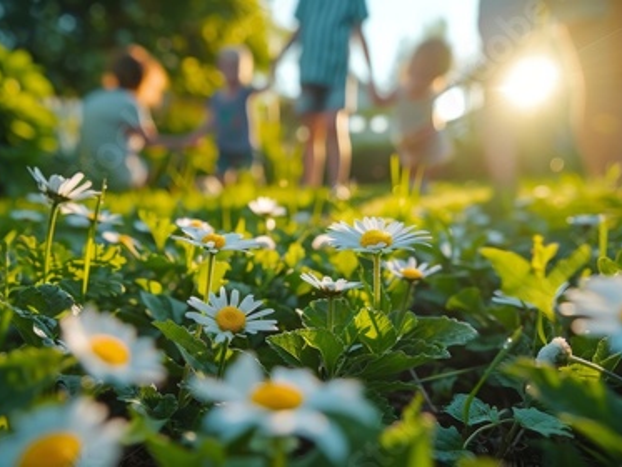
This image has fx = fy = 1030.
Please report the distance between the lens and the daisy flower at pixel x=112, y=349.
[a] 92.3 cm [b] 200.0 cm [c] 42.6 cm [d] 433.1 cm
c
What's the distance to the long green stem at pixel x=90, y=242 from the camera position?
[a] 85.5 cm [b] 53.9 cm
b
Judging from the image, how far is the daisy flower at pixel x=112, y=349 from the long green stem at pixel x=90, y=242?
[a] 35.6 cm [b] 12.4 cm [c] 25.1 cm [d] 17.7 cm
b
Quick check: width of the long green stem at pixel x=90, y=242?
0.4 cm
